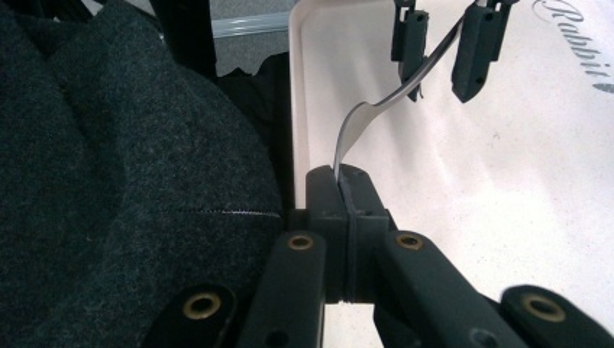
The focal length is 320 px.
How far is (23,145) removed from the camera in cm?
17.6

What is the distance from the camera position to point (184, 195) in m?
0.178

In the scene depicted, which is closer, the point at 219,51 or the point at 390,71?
the point at 390,71

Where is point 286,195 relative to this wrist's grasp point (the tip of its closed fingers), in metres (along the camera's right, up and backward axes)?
(-0.024, -0.010, -0.123)

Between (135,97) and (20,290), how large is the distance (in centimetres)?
12.0

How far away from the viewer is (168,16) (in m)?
0.373

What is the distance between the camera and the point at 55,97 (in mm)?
195

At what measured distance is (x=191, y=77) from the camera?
262 millimetres

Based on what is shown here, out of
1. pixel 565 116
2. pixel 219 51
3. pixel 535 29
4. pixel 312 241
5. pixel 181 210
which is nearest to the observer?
pixel 312 241

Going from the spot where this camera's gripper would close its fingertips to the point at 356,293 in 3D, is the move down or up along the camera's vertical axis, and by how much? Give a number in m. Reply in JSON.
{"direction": "down", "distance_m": 0.024}

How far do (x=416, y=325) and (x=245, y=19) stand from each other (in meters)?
1.278

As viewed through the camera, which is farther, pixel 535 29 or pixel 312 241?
pixel 535 29

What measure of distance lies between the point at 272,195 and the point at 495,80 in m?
0.178

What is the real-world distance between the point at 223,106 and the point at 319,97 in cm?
8.2

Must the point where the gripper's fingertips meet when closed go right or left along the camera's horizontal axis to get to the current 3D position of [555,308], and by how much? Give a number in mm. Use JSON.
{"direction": "right", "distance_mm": 35}

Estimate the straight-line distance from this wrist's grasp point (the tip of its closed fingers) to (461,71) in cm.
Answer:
9.1

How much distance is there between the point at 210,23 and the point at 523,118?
1.251ft

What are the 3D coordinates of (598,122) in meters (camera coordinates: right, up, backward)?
(0.189, 0.033, -0.202)

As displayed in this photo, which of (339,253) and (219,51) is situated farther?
(219,51)

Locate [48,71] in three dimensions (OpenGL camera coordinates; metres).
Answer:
(-0.168, 0.066, -0.204)

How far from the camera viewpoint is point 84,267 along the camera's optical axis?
0.570 feet

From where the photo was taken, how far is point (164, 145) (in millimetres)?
186

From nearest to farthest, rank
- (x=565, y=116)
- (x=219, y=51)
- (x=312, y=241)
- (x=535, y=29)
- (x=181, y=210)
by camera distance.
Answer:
(x=312, y=241) → (x=181, y=210) → (x=565, y=116) → (x=535, y=29) → (x=219, y=51)

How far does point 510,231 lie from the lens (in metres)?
0.178

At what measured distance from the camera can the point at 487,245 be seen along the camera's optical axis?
0.578 ft

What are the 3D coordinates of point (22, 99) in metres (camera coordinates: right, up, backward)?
(-0.168, 0.044, -0.185)

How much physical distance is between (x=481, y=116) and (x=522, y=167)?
42 mm
